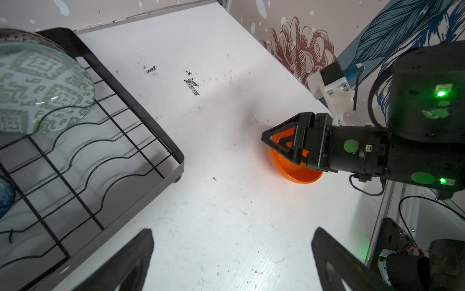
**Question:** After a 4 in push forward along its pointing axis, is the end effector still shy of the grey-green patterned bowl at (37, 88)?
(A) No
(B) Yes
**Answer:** B

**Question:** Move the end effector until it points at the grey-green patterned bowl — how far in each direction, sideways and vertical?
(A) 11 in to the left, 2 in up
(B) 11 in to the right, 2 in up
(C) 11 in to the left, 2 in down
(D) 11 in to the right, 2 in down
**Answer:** A

